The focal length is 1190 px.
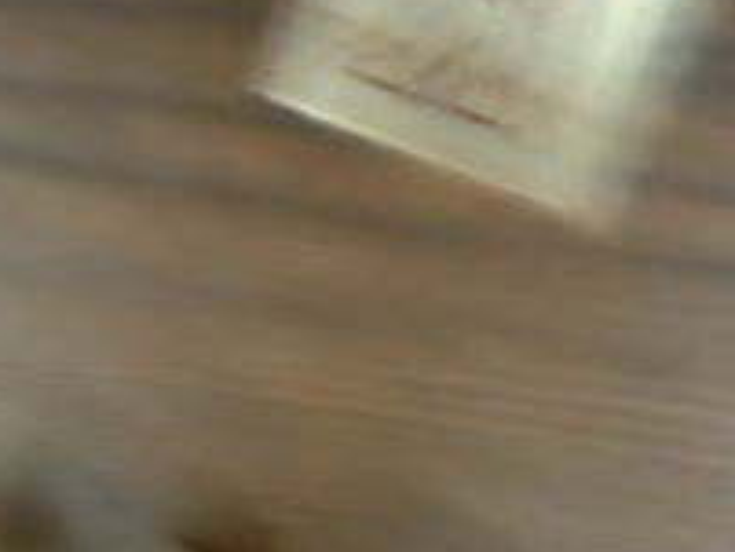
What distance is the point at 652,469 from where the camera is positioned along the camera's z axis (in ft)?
0.51

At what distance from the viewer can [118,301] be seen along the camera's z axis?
0.15m

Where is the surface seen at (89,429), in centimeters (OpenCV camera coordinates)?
(-3.9, 2.2, 16.4)

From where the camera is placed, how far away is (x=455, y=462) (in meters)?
0.16

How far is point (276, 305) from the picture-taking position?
0.501 ft

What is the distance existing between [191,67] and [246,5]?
0.01 m

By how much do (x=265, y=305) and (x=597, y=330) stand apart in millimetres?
41

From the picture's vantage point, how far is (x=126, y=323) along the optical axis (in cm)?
15.7

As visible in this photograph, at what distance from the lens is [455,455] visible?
0.16 m

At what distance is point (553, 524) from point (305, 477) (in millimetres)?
33

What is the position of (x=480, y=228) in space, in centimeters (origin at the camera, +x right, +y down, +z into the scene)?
(1.3, -0.6, 14.6)

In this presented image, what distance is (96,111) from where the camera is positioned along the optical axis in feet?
0.48

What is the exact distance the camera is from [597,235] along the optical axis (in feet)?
0.47

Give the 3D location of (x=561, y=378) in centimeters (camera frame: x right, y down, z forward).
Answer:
(2.3, 1.3, 15.2)

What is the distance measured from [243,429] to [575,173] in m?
0.07

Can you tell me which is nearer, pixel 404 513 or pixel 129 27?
pixel 129 27

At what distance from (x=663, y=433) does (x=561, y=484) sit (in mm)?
15

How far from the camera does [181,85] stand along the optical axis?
0.14m
